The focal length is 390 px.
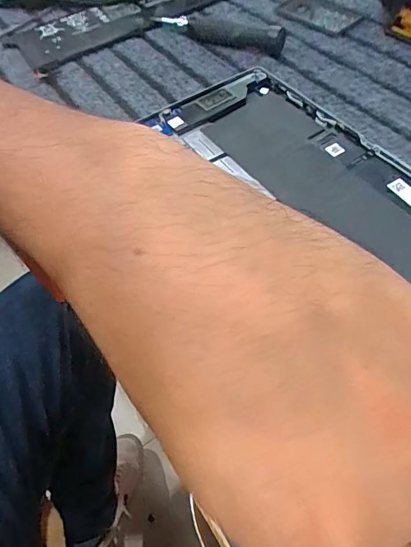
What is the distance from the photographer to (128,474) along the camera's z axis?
762 millimetres

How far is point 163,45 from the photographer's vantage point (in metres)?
0.40

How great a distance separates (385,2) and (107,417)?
60.9cm

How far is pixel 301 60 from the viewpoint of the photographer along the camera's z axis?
0.35 metres

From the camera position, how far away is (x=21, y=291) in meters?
0.49

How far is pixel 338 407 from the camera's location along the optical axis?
0.07 m

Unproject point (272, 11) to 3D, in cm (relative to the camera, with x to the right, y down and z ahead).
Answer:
(6.9, -26.9, 40.2)

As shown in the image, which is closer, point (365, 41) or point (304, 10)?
point (365, 41)

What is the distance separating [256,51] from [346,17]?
4.18 inches

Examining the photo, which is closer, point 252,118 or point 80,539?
point 252,118

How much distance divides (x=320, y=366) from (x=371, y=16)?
0.42m

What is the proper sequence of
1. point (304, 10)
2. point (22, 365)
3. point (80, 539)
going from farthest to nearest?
point (80, 539) → point (22, 365) → point (304, 10)

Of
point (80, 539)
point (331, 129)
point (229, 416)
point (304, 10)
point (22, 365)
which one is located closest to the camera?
point (229, 416)

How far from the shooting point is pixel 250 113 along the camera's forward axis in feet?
0.99

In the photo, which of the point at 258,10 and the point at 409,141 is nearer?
the point at 409,141

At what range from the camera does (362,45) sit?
0.35 meters

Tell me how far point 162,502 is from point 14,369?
57.7cm

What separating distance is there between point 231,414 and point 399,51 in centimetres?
38.2

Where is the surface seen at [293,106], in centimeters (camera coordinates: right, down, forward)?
(6.7, -12.8, 30.1)

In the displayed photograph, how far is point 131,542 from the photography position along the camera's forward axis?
817 millimetres

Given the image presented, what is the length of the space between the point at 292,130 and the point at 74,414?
423 mm

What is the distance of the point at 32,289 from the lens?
0.48 m

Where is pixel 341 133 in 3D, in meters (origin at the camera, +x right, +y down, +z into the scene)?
(0.097, -0.100, 0.280)
